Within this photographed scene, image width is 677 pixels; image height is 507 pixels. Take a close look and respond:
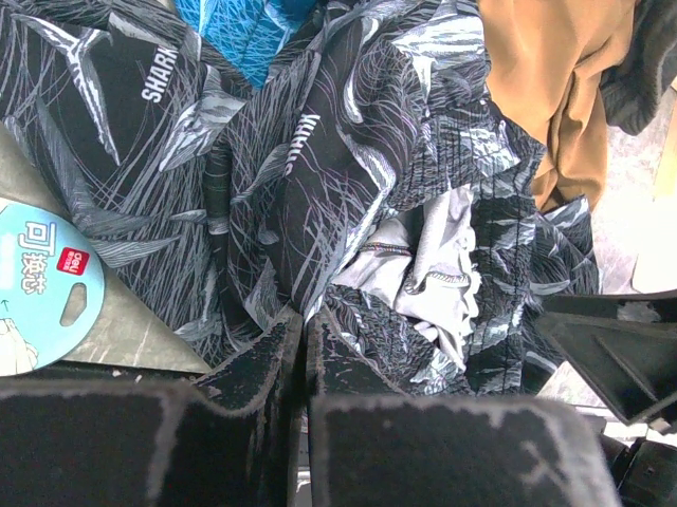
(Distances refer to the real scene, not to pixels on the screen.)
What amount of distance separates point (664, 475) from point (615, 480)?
4.5 cm

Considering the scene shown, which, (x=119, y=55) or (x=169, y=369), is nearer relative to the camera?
(x=119, y=55)

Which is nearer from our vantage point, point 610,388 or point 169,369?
point 169,369

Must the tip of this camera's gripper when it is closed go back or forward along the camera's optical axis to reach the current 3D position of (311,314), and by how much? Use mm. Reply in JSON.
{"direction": "back", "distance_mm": 19}

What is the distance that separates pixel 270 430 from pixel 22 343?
0.651ft

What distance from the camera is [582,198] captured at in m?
0.40

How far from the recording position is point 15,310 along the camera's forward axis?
0.668ft

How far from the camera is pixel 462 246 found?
333 mm

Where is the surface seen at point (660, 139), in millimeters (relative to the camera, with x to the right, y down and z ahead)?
(407, -144, 583)

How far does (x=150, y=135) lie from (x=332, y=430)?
0.18 m

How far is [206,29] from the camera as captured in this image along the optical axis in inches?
8.83

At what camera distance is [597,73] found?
14.70 inches

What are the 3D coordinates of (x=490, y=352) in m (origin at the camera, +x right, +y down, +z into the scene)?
(0.121, 0.079, 0.368)

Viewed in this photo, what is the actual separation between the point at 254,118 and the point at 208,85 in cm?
3.5

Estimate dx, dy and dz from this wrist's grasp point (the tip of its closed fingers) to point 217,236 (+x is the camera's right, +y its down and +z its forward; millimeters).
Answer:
(-45, -26, 56)

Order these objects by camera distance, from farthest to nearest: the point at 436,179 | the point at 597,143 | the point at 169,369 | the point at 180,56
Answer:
the point at 597,143
the point at 169,369
the point at 436,179
the point at 180,56

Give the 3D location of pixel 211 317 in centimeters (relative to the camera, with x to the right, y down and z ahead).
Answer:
(-6.3, 3.1, 22.2)

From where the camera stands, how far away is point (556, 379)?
524mm

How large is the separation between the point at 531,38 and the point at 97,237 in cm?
32.2

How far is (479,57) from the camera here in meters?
0.22

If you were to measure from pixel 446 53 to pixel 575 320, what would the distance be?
0.624ft

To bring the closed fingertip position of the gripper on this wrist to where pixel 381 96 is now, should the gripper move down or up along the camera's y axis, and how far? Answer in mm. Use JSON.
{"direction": "up", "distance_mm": 74}

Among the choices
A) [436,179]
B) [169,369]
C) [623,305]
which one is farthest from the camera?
[623,305]

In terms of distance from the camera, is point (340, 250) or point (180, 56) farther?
point (180, 56)

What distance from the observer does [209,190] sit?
19.8cm

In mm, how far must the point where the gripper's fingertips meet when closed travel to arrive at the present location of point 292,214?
33

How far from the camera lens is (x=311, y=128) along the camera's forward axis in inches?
6.40
